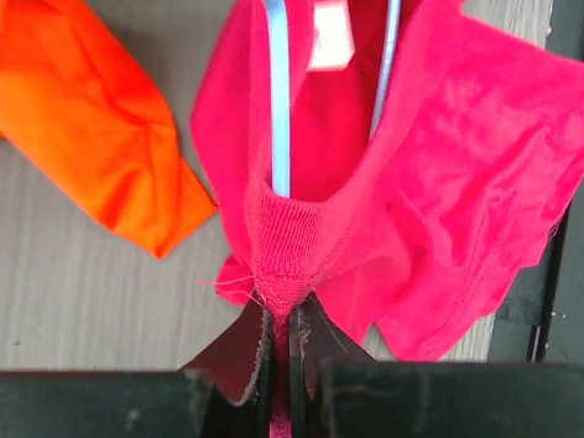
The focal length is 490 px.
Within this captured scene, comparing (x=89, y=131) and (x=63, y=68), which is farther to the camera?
(x=89, y=131)

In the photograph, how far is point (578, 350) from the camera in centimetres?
32.0

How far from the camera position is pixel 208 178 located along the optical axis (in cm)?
34.6

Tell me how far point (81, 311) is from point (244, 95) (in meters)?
0.222

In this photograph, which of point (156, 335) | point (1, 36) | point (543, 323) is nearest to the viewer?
point (1, 36)

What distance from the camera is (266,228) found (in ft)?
0.375

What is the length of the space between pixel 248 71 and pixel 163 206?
11.5 centimetres

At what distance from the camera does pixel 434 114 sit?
0.333 m

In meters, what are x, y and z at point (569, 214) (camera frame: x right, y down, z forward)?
(0.187, -0.003, 0.324)

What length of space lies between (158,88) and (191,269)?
5.69 inches

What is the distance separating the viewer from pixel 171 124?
35.8 cm

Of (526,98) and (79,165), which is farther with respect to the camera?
(79,165)

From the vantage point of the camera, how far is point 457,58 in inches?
13.22

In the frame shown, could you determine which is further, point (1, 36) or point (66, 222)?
point (66, 222)

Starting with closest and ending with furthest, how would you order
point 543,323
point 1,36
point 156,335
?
1. point 1,36
2. point 543,323
3. point 156,335

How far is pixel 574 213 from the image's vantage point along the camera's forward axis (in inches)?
12.70

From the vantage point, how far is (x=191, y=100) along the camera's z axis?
379 millimetres

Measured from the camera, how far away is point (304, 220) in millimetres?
114

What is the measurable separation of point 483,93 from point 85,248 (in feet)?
1.067

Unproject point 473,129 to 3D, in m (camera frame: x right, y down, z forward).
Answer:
(0.122, -0.061, 0.327)

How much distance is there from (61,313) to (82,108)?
0.567 ft

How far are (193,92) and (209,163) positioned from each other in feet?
0.236

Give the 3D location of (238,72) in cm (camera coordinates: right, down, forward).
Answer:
(-3.8, -10.4, 34.8)
